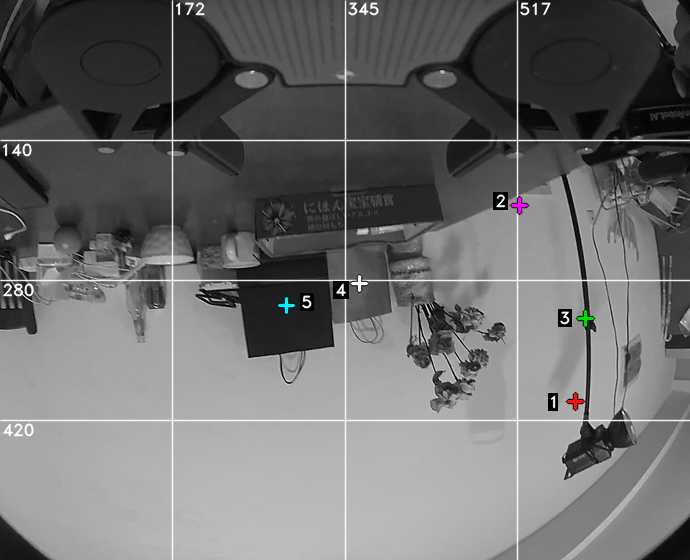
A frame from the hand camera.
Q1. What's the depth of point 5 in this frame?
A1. roughly 34.2 in

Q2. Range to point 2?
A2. roughly 50.6 in

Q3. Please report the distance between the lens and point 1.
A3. roughly 48.4 in

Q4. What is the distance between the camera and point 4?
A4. roughly 38.4 in

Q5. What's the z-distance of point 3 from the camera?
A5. roughly 34.7 in

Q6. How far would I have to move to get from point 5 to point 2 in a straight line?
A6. roughly 43.3 in

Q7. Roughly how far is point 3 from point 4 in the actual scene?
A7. roughly 32.7 in

